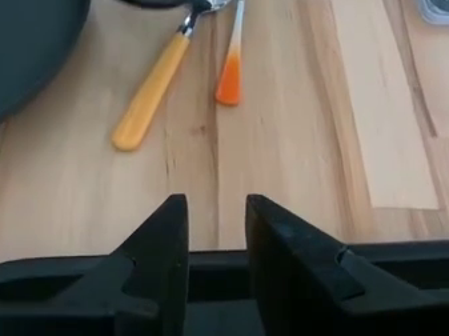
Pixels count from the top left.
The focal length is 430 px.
Would the tool's pointing direction hit within 2 cm of the spoon at (150,94)? True or false?
False.
Would the tool's pointing direction hit within 1 cm of the fork at (227,73)? True or false?
False.
Give me the depth of the spoon at (150,94). Give it in cm.
About 28.9 cm.
